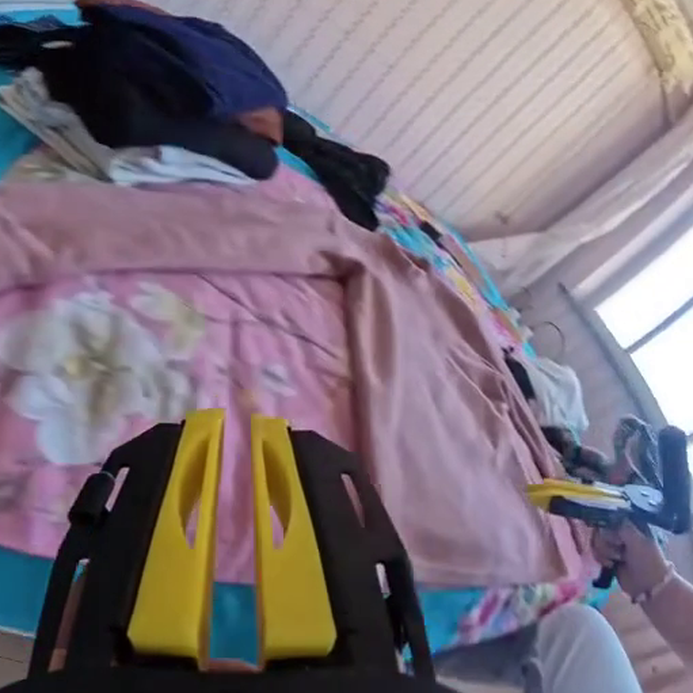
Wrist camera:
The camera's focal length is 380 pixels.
extra depth of the surface at (x=128, y=433) over the surface at (x=25, y=539):
0.07 m
extra depth of the surface at (x=408, y=364) over the surface at (x=44, y=522):
0.39 m
extra depth of the surface at (x=516, y=579) over the surface at (x=347, y=521):
0.37 m
the surface at (x=105, y=277) distance to camera:
0.25 m
the surface at (x=105, y=277) to the surface at (x=347, y=521) dist:
0.26 m
the surface at (x=408, y=364) to the surface at (x=44, y=522) dist:
0.47 m
